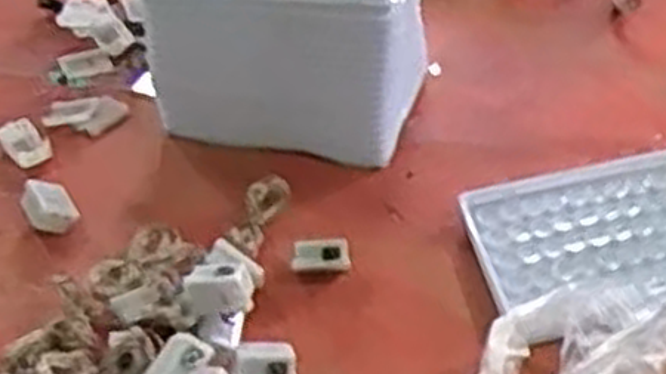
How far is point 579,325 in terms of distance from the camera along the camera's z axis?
433 mm

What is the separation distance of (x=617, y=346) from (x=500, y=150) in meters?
0.203

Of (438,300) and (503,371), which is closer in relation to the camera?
(503,371)

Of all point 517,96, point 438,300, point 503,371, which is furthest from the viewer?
point 517,96

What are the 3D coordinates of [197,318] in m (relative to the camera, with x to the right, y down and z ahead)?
(-0.059, 0.059, 0.504)

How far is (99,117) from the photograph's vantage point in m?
0.641

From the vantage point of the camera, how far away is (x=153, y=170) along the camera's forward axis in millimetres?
613

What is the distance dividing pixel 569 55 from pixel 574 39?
1.7 cm

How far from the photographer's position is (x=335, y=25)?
1.780 ft

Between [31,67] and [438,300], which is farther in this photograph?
[31,67]

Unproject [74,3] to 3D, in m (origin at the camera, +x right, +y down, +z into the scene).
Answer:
(-0.155, -0.112, 0.703)

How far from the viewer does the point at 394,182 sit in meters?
0.592

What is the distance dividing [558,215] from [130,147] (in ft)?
0.782

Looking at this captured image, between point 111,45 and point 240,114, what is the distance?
123 millimetres

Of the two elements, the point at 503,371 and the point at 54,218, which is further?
the point at 54,218

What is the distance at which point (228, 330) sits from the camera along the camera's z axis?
505 millimetres

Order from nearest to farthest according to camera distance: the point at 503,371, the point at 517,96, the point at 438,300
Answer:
the point at 503,371, the point at 438,300, the point at 517,96

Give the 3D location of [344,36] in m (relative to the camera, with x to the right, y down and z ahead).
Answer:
(0.006, -0.074, 0.544)

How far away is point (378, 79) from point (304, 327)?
0.131m

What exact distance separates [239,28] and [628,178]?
0.695 ft

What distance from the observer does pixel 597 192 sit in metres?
0.555

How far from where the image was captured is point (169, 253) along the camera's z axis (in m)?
0.535

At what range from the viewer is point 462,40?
27.30 inches
